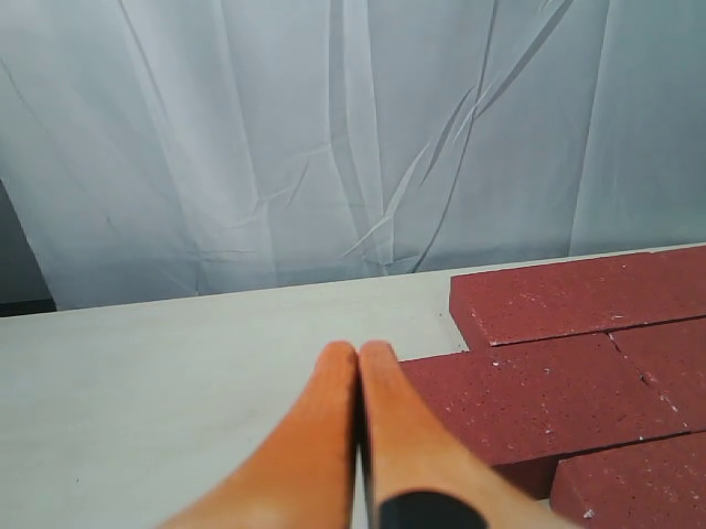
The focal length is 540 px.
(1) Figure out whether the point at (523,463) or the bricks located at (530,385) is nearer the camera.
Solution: the point at (523,463)
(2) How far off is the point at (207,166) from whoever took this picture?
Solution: approximately 62.0 centimetres
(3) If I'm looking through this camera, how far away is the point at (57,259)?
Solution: approximately 65.8 centimetres
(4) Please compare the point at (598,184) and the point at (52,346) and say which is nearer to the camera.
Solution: the point at (52,346)
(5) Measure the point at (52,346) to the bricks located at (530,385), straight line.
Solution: approximately 49.6 centimetres
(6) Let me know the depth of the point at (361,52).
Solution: approximately 57.4 centimetres
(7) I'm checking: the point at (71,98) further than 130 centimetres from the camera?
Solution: no
